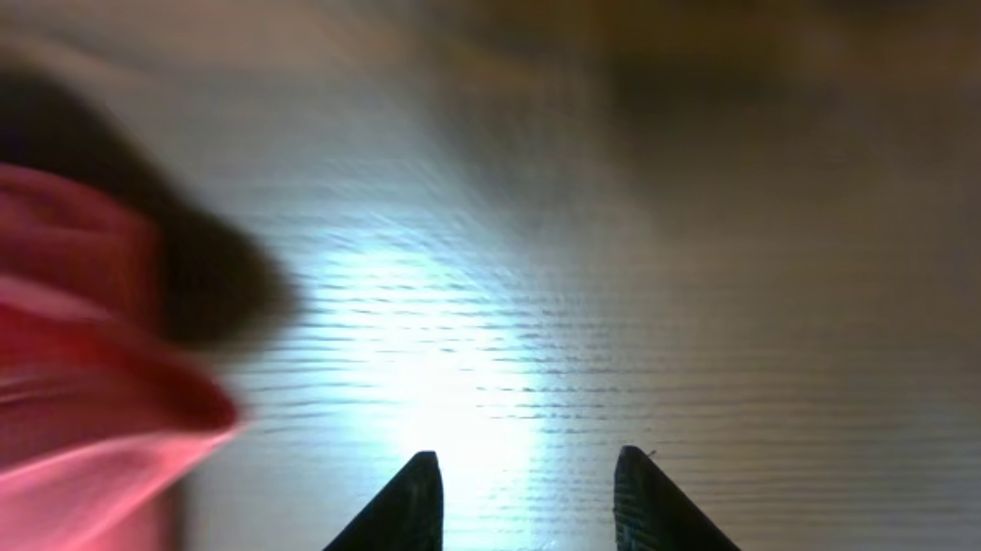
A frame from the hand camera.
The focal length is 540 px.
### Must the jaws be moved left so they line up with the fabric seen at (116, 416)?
Yes

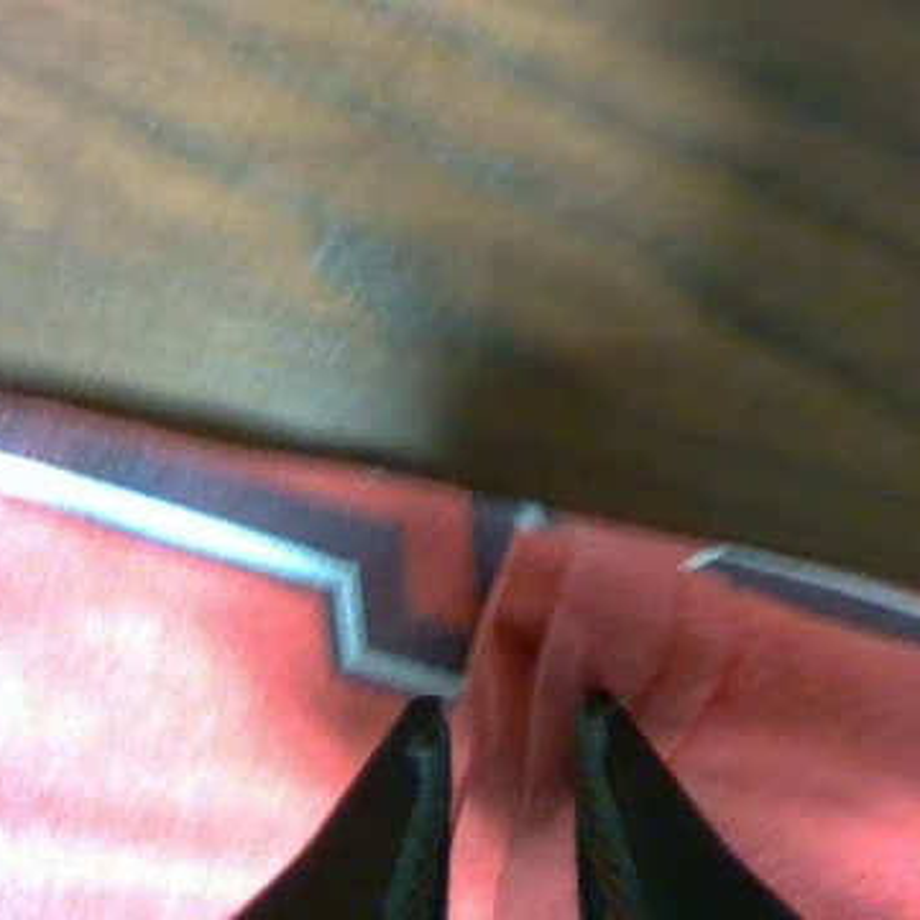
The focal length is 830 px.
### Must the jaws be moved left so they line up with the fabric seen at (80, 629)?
Yes

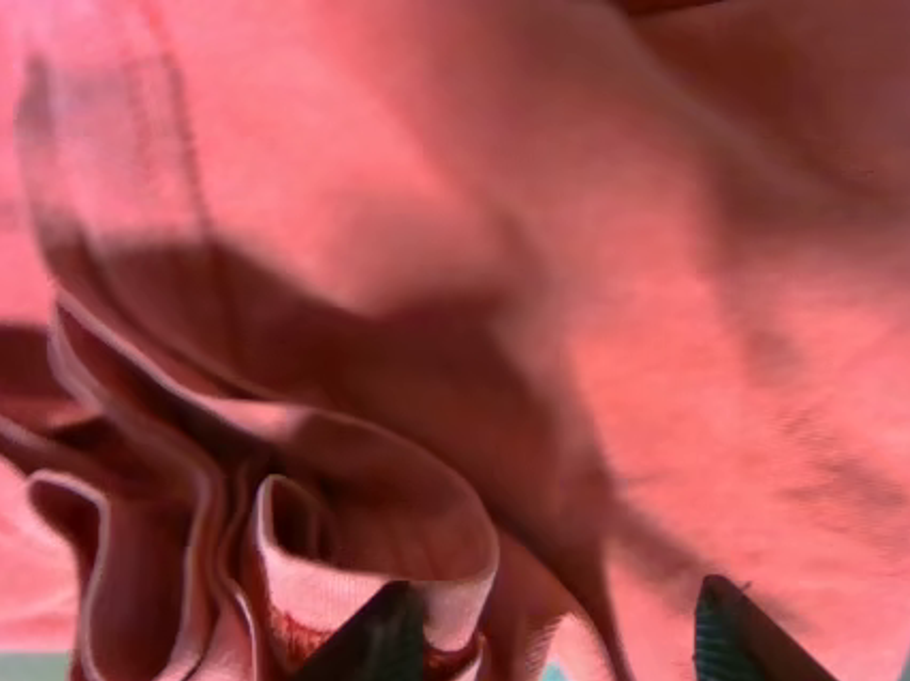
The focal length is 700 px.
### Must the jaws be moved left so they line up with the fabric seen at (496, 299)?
Yes

